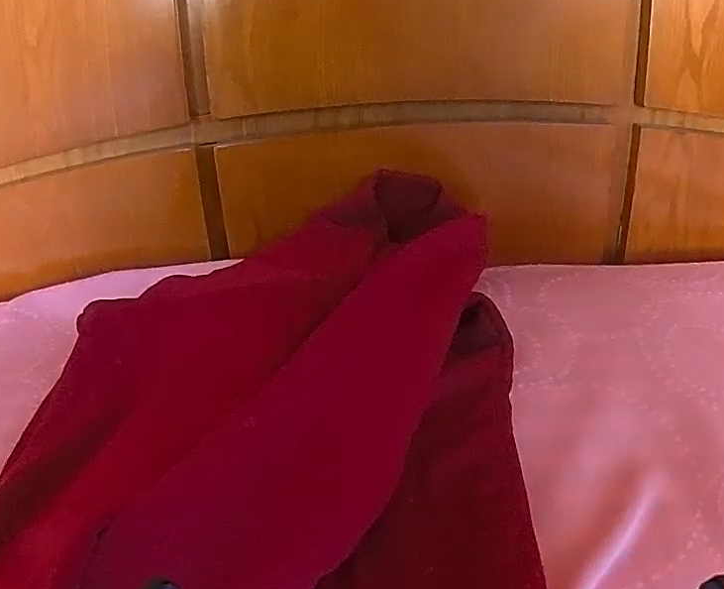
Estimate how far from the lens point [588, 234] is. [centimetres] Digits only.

59.0

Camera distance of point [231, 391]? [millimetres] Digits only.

365

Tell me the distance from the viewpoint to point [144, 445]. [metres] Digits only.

0.331

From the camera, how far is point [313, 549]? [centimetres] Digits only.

27.3

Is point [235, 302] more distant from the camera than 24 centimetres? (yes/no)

yes

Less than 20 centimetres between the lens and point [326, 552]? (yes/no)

no

